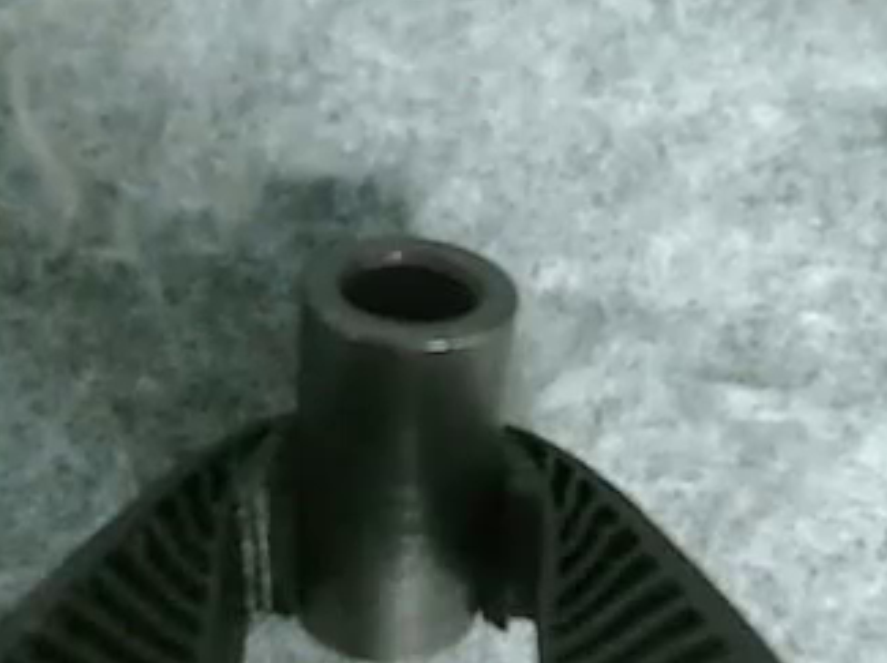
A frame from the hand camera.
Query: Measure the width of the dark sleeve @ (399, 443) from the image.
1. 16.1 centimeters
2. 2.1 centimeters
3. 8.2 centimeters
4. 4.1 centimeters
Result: 2.
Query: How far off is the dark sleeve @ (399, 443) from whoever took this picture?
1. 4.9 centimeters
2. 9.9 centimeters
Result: 2.
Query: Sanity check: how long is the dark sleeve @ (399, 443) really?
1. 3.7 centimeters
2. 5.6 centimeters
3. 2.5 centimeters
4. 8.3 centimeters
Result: 1.
